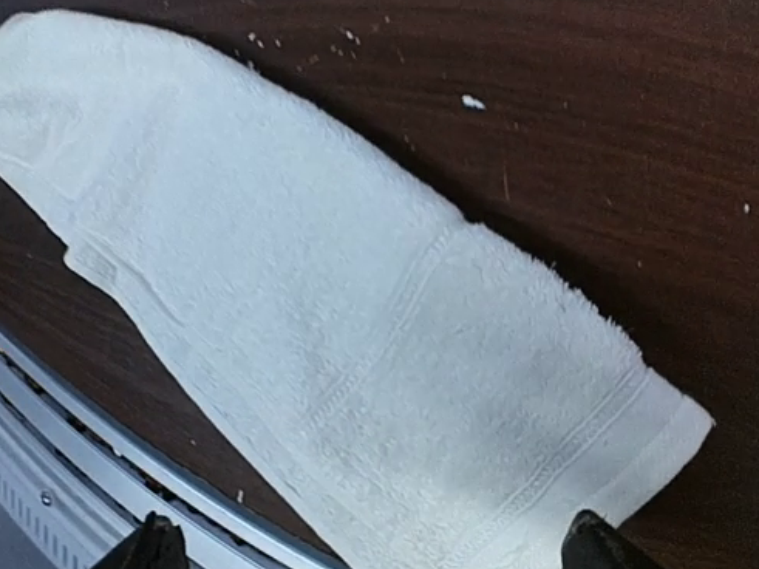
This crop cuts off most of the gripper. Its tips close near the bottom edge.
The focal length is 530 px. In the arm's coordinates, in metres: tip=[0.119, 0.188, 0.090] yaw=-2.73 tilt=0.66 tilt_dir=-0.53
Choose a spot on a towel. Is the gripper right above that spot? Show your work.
Towel: pixel (436, 401)
Going straight down, the gripper lands at: (468, 456)
Gap right in the picture ≈ -0.012 m
Gap up in the picture ≈ 0.018 m
Picture right, in the arm's axes = (cos(yaw), sin(yaw)) = (cos(-2.73), sin(-2.73)) = (-0.916, -0.400)
Picture up, in the arm's axes = (-sin(yaw), cos(yaw)) = (0.400, -0.916)
Move = gap right · picture right + gap up · picture up = -0.012 · (-0.916, -0.400) + 0.018 · (0.400, -0.916) = (0.018, -0.012) m
Goal = tip + move = (0.119, 0.188) + (0.018, -0.012) = (0.137, 0.176) m
Length of the move = √(0.018² + (-0.012)²) = 0.022 m
Lined up (within 0.02 m)? 0.022 ≥ 0.02, so no
